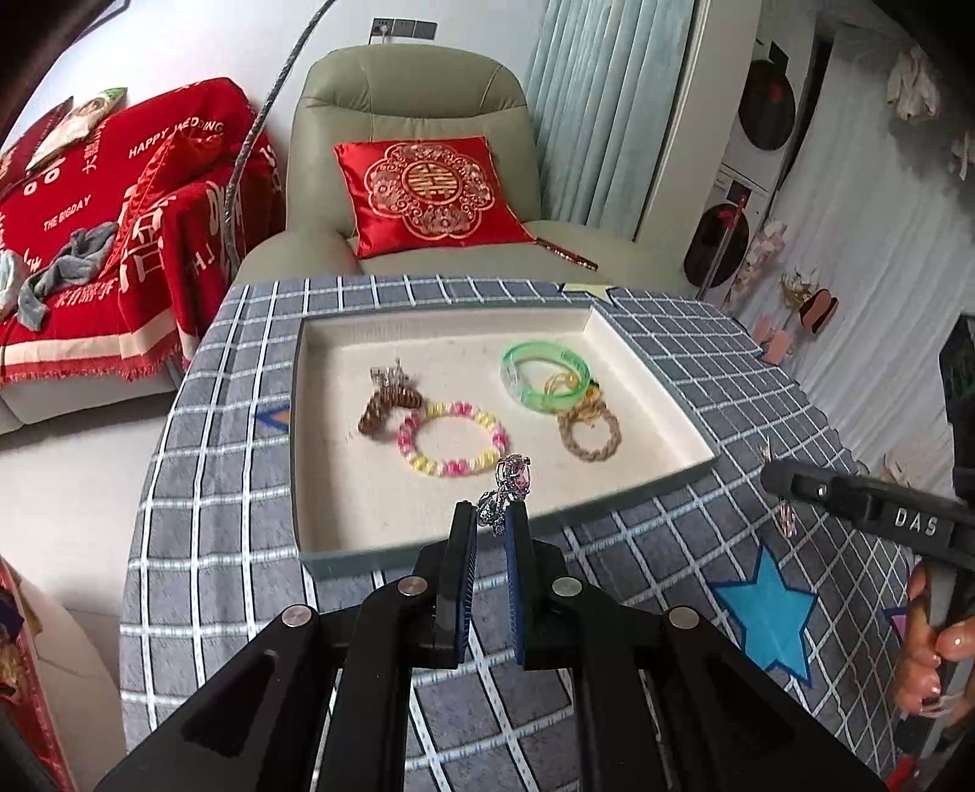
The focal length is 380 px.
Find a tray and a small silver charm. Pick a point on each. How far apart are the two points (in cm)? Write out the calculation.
Tray: at (367, 510), depth ≈ 20.8 cm
Small silver charm: at (512, 474), depth ≈ 14.1 cm
Difference in the image plane ≈ 8.8 cm
Depth difference = 20.8 − 14.1 = 6.7 cm
Distance = √(difference in the image plane² + depth difference²) = √(8.8² + 6.7²) = 11.1 cm
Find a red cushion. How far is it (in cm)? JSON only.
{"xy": [418, 194], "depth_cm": 72.4}
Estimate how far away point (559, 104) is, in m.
0.975
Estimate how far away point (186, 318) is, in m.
0.557
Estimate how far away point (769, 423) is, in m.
0.357
